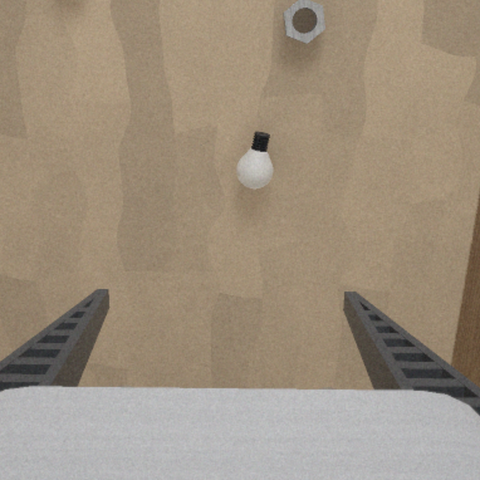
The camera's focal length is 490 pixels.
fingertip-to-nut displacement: right by 6.0 centimetres; up by 9.5 centimetres; forward by 20.1 centimetres
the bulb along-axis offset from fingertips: 19.5 centimetres
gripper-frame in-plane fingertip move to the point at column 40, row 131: left by 13.9 centimetres; up by 1.7 centimetres
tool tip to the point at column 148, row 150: 23.0 centimetres
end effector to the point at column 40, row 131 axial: 22.5 centimetres
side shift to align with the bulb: right by 1.9 centimetres
